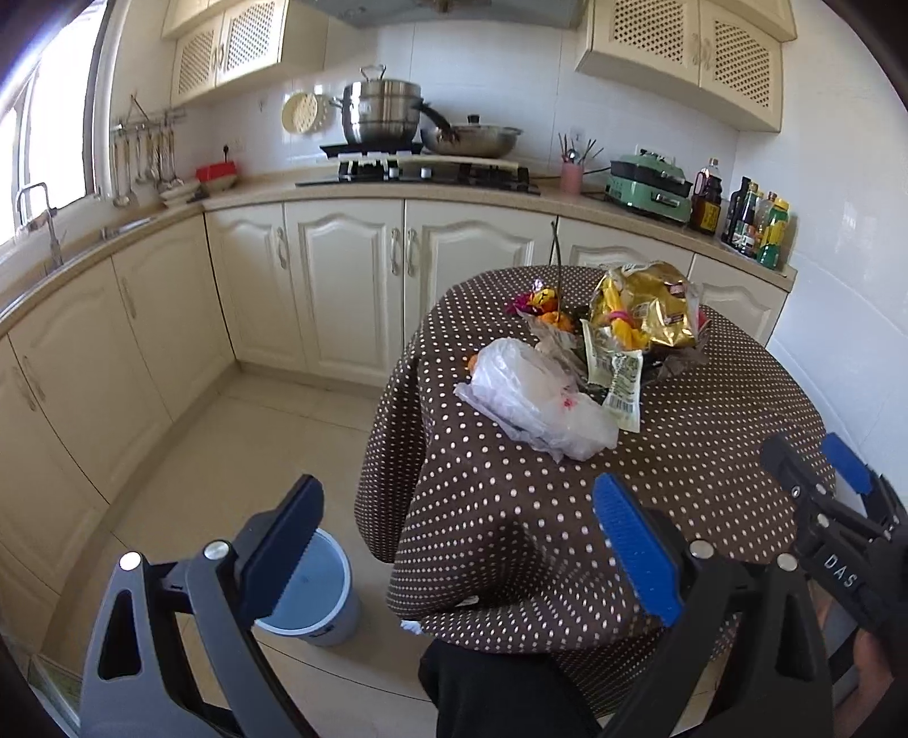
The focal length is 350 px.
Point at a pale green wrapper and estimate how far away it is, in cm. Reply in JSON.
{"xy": [622, 381], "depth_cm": 28.3}
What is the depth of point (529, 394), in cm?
22.0
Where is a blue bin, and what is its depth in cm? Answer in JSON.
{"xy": [310, 596], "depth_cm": 69.6}
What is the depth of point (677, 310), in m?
0.285
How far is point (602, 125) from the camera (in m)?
1.019
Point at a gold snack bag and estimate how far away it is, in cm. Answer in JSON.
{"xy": [647, 304], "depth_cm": 31.8}
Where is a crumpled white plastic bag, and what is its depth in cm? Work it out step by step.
Pixel: (534, 398)
Edges: (477, 355), (599, 451)
Size in pixels = √((599 - 477)² + (451 - 355)²) = 155 px
Physical size ≈ 10.6 cm
Depth = focal length × physical size / size in pixels = 350 × 10.6 / 155 = 23.9 cm
